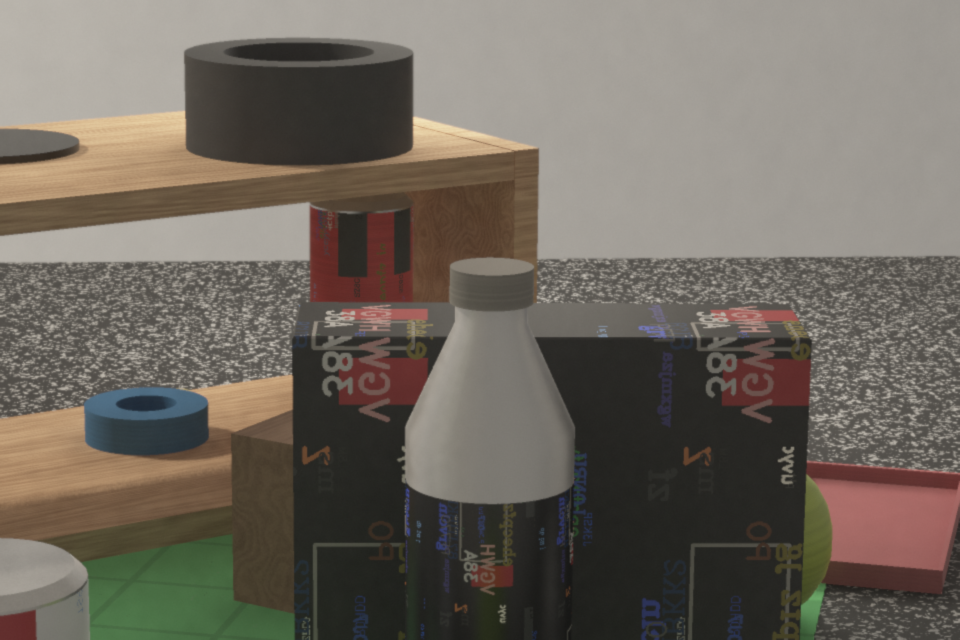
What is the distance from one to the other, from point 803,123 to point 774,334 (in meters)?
3.70

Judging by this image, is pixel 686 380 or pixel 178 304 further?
pixel 178 304

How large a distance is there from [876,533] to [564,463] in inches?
14.37

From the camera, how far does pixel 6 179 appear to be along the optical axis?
3.872ft

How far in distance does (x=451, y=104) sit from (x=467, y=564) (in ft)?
10.85

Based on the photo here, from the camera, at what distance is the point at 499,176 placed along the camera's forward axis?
49.91 inches

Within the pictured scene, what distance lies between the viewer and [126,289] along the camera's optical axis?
1.75 m

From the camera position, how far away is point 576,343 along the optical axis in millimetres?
961

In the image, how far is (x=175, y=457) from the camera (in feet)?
4.25

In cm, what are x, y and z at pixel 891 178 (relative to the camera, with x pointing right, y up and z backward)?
(77.8, 26.8, -477.4)

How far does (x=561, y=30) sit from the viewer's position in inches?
167.98

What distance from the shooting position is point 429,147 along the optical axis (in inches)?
50.36

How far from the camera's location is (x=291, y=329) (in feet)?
5.38

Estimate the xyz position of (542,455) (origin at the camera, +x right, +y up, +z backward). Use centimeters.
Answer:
(2.2, -4.8, -88.9)

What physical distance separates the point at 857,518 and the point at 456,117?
9.759 feet

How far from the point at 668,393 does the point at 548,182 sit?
3.36 meters

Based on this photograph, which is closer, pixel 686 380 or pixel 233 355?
pixel 686 380

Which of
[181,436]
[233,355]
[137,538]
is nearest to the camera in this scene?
[137,538]

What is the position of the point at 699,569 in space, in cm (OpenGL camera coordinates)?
(8.6, -9.7, -98.3)

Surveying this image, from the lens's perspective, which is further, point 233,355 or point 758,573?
point 233,355

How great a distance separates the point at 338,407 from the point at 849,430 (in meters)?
0.52

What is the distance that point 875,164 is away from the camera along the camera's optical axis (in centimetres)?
474.3

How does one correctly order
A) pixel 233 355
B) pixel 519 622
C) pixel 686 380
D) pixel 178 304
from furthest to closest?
1. pixel 178 304
2. pixel 233 355
3. pixel 686 380
4. pixel 519 622
